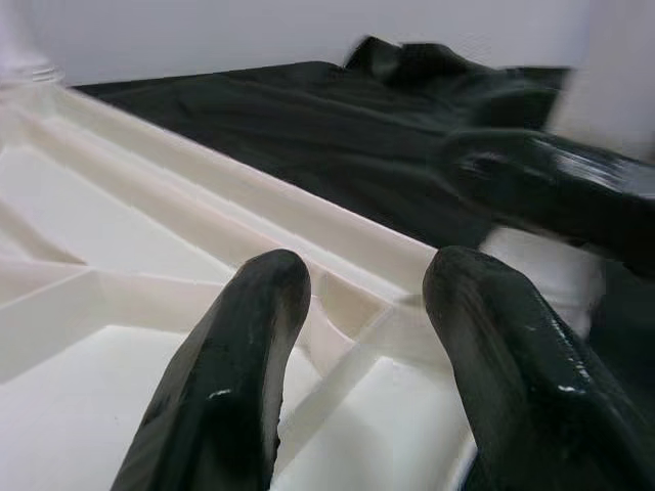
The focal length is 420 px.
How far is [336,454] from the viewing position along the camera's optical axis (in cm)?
12.5

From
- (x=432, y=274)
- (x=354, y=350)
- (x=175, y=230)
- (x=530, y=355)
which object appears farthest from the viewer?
(x=175, y=230)

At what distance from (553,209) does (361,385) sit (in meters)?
0.083

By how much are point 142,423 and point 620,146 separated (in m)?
0.132

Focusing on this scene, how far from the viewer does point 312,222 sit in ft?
0.611

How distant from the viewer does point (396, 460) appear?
123 mm

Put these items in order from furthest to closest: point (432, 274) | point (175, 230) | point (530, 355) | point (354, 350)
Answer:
point (175, 230) → point (354, 350) → point (432, 274) → point (530, 355)

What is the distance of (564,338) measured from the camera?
6.4cm

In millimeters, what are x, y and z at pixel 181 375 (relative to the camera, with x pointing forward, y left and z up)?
(61, 22, -19)

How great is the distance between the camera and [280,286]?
80 mm

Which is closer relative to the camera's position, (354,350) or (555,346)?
(555,346)

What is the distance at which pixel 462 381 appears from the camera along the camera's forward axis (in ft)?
0.269

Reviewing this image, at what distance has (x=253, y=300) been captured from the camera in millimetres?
72

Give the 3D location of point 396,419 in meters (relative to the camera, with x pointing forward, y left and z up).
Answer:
(0.134, -0.021, -0.056)

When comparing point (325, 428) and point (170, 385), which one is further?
point (325, 428)

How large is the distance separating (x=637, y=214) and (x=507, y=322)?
0.063 metres

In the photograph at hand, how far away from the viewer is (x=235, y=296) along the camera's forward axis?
0.074 metres

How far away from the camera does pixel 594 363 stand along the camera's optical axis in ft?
0.204

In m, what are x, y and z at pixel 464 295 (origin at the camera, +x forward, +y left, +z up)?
(0.077, -0.024, -0.009)

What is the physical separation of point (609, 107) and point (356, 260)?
99 mm

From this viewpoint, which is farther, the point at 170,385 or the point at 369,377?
the point at 369,377

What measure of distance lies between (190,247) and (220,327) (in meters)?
0.148
